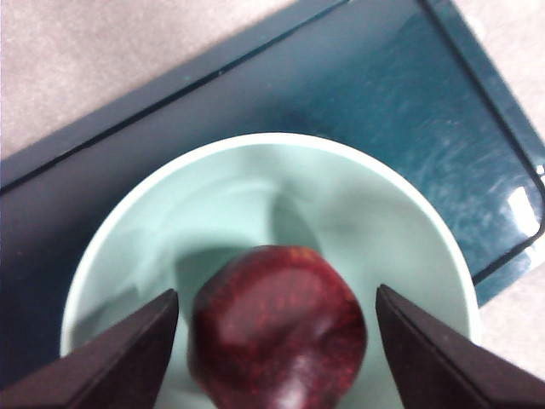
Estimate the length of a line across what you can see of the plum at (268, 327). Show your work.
Real size ≈ 5.2 cm
Opposite edges: (192, 327), (365, 327)
Apparent size = 365 - 192 = 173 px
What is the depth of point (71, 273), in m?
0.16
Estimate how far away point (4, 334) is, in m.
0.15
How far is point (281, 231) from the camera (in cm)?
17.4
